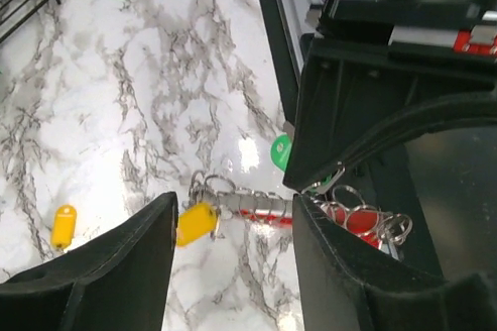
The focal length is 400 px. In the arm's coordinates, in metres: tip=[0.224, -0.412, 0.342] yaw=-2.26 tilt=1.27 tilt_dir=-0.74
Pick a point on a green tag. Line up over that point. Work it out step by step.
Green tag: at (280, 150)
Where the gripper would land: (198, 279)
Gap right in the image ≈ 0.039 m
Gap up in the image ≈ 0.058 m
Image right, in the arm's axes = (cos(yaw), sin(yaw)) = (cos(-2.26), sin(-2.26)) = (-0.636, -0.772)
Image up, in the arm's axes = (-sin(yaw), cos(yaw)) = (0.772, -0.636)
Move = gap right × image right + gap up × image up = 0.039 × (-0.636, -0.772) + 0.058 × (0.772, -0.636) = (0.020, -0.067) m
Goal = tip + move = (0.224, -0.412) + (0.020, -0.067) = (0.244, -0.479) m
Distance to move = √(0.020² + (-0.067)²) = 0.070 m
Already lined up (within 0.02 m)? 0.070 ≥ 0.02, so no
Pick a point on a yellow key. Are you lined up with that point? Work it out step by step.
Yellow key: at (63, 229)
Where the gripper would land: (198, 279)
Gap right in the image ≈ -0.150 m
Gap up in the image ≈ 0.049 m
Image right, in the arm's axes = (cos(yaw), sin(yaw)) = (cos(-2.26), sin(-2.26)) = (-0.636, -0.772)
Image up, in the arm's axes = (-sin(yaw), cos(yaw)) = (0.772, -0.636)
Move = gap right × image right + gap up × image up = -0.150 × (-0.636, -0.772) + 0.049 × (0.772, -0.636) = (0.133, 0.085) m
Goal = tip + move = (0.224, -0.412) + (0.133, 0.085) = (0.357, -0.327) m
Distance to move = √(0.133² + 0.085²) = 0.158 m
Lined up (within 0.02 m)? 0.158 ≥ 0.02, so no
